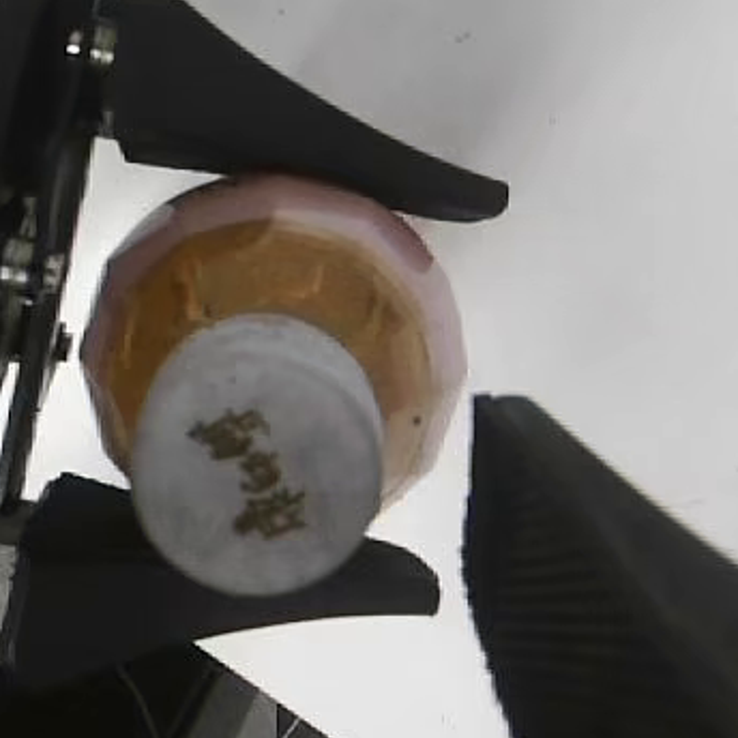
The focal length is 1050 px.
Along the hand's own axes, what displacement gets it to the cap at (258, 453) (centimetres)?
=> 0.3 centimeters to the right; 0.8 centimeters up; 0.6 centimeters back
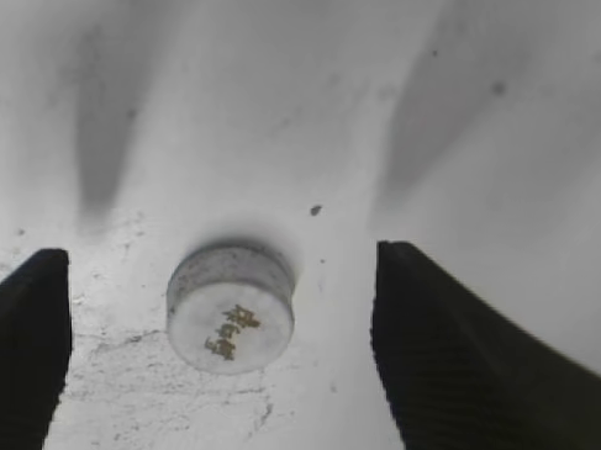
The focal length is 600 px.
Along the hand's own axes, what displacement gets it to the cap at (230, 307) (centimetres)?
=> 0.1 centimeters to the right; 0.9 centimeters down; 0.7 centimeters forward
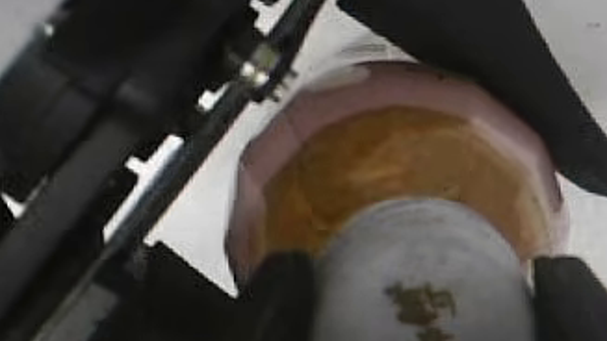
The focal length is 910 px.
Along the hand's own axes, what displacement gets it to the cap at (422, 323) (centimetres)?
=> 0.1 centimeters to the left; 0.9 centimeters up; 1.2 centimeters back
